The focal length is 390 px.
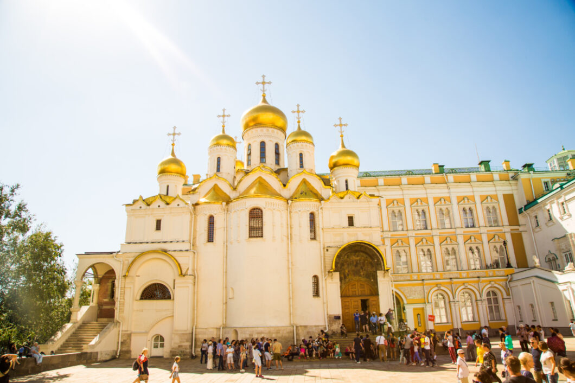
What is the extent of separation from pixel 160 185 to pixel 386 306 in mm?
16703

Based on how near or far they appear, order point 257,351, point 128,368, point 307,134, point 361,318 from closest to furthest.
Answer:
point 257,351
point 128,368
point 361,318
point 307,134

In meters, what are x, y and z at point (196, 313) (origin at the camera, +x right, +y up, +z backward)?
(-5.29, -7.08, -22.47)

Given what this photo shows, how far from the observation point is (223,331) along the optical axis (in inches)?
863

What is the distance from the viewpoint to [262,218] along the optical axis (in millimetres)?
23422

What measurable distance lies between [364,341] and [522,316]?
51.9 feet

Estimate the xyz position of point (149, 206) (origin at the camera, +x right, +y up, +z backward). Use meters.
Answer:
(-8.77, -0.99, -24.75)

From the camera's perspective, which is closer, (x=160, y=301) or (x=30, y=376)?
(x=30, y=376)

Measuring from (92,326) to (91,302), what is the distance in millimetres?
2405

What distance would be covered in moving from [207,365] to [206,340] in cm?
228

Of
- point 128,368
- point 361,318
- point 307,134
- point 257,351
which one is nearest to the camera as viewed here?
point 257,351

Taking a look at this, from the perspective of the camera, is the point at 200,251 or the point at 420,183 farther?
the point at 420,183

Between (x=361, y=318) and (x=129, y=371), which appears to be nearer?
(x=129, y=371)

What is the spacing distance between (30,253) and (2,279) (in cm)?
441

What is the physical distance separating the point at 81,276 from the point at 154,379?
435 inches

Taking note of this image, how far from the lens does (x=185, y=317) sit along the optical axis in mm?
21797

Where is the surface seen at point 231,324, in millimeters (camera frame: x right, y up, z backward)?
(-3137, -7483, -21891)

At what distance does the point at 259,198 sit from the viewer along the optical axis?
77.1ft

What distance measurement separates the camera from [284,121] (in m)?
29.0

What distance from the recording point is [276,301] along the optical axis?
2205cm

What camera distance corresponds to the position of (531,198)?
3097 cm

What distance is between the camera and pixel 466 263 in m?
29.8

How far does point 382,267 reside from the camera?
23.4m
